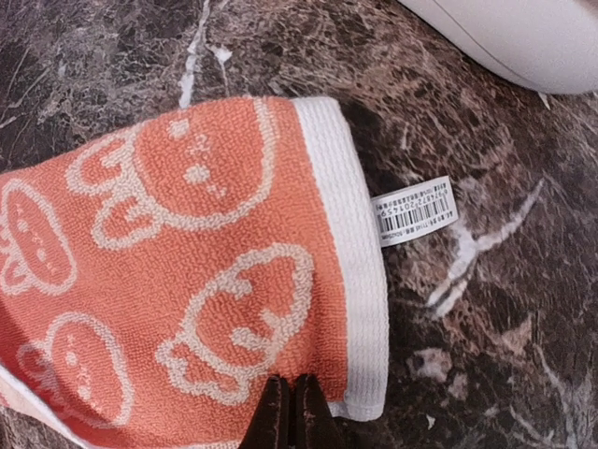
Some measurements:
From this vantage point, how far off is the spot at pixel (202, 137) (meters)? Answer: 0.090
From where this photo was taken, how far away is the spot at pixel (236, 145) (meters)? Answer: 0.090
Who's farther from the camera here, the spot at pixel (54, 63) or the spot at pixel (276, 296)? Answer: spot at pixel (54, 63)
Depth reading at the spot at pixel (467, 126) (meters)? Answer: 0.105
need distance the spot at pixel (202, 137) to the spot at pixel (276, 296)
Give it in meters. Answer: 0.052
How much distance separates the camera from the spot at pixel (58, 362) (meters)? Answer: 0.098
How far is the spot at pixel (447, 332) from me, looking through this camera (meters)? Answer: 0.096
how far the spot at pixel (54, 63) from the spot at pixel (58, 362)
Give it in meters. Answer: 0.159
